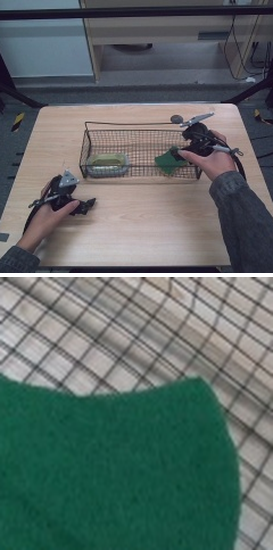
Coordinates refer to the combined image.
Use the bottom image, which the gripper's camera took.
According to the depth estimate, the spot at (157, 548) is 213 millimeters from the camera.
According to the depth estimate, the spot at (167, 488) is 222 millimeters from the camera.
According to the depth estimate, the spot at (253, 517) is 229 millimeters from the camera.
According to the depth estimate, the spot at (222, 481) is 225 millimeters from the camera.
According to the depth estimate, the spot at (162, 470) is 225 millimeters from the camera.
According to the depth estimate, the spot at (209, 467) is 227 millimeters from the camera.
